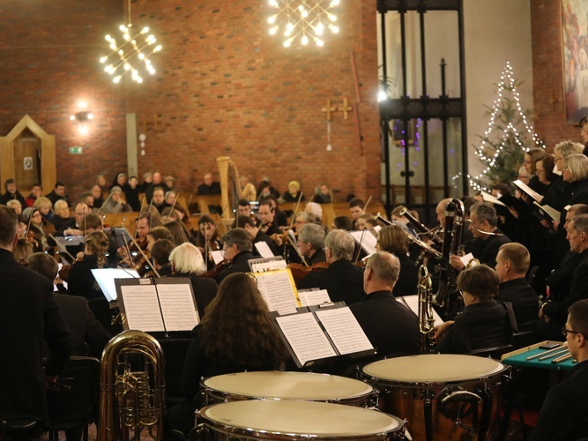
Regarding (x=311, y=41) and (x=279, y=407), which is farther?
(x=311, y=41)

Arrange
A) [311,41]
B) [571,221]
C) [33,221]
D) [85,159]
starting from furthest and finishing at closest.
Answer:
[85,159] > [311,41] > [33,221] > [571,221]

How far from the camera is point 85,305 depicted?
560cm

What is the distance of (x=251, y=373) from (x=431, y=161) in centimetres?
1442

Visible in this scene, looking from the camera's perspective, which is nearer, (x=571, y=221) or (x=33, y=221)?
(x=571, y=221)

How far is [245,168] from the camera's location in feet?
60.8

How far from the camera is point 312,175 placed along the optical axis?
17631 millimetres

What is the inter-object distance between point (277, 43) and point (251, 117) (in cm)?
161

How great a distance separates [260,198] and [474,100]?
5.61 metres

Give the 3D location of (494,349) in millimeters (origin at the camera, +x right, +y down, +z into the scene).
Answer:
(1211, 778, 5324)

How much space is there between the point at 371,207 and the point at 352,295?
994 cm

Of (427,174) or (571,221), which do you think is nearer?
(571,221)

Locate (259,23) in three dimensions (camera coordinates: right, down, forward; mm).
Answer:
(-706, -4047, 18086)

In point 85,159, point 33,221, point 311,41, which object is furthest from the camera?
point 85,159

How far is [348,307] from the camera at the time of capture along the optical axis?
517 cm

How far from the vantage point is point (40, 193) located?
18.4 meters

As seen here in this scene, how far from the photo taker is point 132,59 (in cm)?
1983

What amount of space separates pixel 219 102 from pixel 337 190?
3.47 m

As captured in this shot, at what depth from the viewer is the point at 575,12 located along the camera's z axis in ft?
54.4

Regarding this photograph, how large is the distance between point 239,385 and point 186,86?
15.7 m

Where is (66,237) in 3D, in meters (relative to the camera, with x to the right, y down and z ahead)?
(-2.63, 0.20, 10.16)

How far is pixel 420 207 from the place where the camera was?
17924 millimetres

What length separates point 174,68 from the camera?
1939 cm
